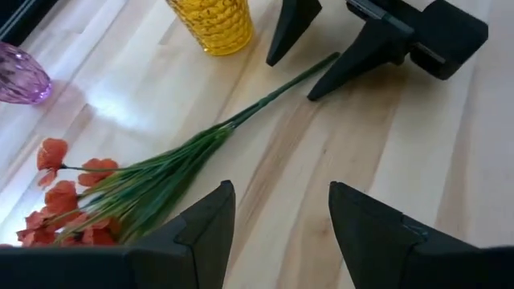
To narrow the gripper's gap from the red-orange flower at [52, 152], is a move to the left or to the right needed?
Answer:
Left
Which direction should the gripper move sideways to give the yellow vase a wide berth?
Answer:
Right
For the gripper to back away from the yellow vase, is the correct image-space direction up or down?
Answer:
Down
To drag the yellow vase across to the red-orange flower, does it go up or down in the image?
Answer:
Down
